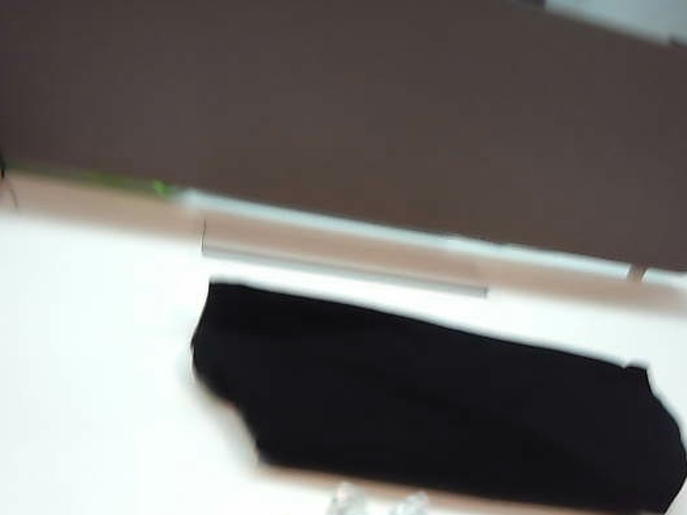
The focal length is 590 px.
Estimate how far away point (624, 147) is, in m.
0.812
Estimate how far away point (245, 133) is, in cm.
74.2
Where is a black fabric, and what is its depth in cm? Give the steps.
Pixel: (345, 389)
Endpoints: (194, 362), (684, 451)
Span in the image = sqrt((684 - 194)^2 + (451 - 362)^2) = 498 px
Actual span: about 44.3 cm
Depth = focal length * actual span / span in the image = 590 * 44.3 / 498 = 52.5 cm
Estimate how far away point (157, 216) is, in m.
0.737
